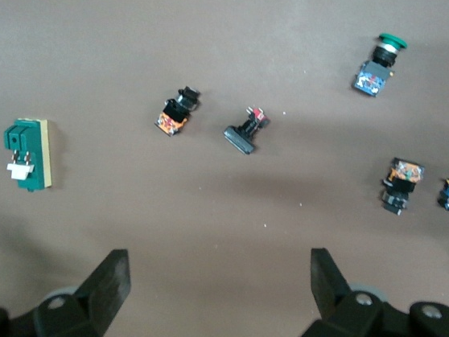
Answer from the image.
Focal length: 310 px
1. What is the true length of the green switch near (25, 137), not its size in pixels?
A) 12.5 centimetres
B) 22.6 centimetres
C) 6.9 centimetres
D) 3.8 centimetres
A) 12.5 centimetres
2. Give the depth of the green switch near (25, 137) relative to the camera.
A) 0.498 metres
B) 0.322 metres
A) 0.498 metres
